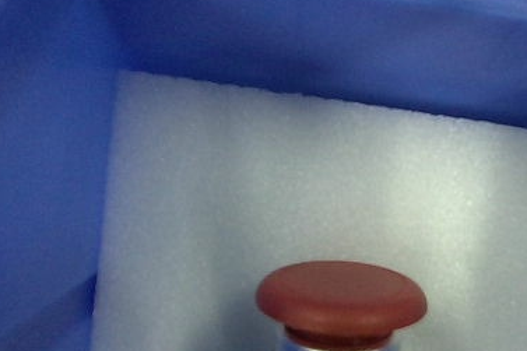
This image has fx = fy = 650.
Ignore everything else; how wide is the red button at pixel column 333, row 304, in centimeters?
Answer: 4
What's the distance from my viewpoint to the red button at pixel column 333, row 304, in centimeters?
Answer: 14
